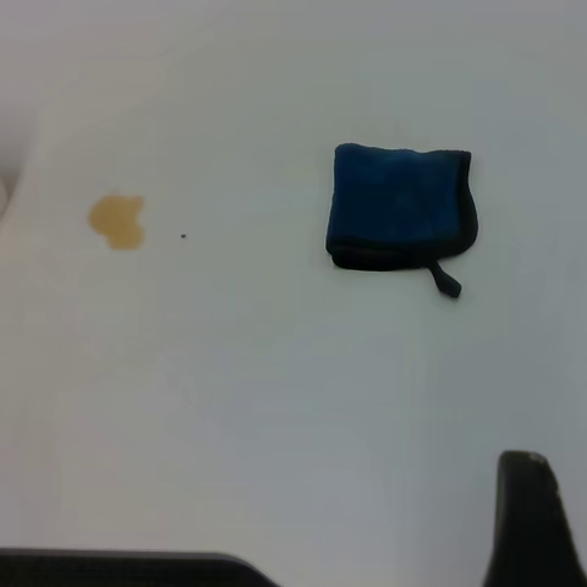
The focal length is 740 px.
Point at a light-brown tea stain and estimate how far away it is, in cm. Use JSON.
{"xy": [118, 221], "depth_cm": 59.8}
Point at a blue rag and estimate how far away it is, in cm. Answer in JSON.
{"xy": [398, 206], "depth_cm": 58.4}
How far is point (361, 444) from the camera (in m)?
0.495
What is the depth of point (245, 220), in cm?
59.8
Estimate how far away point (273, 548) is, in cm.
46.0
